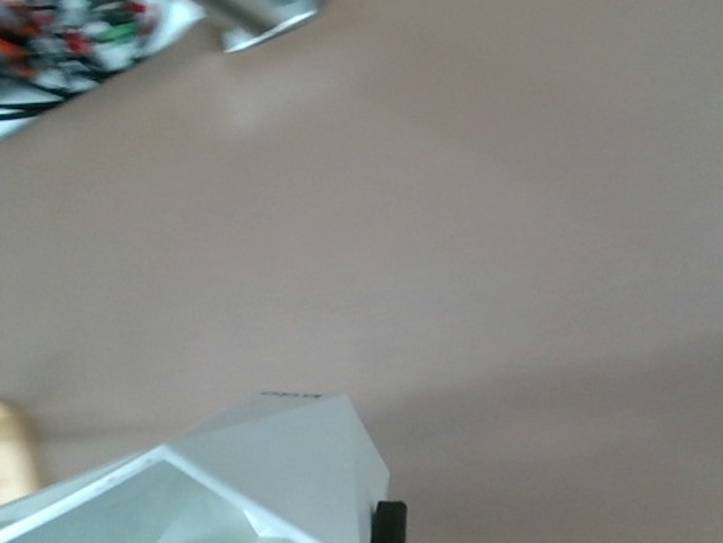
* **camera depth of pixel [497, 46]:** 410 mm
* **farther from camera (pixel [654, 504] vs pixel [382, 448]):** pixel [382, 448]
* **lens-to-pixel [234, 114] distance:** 531 mm
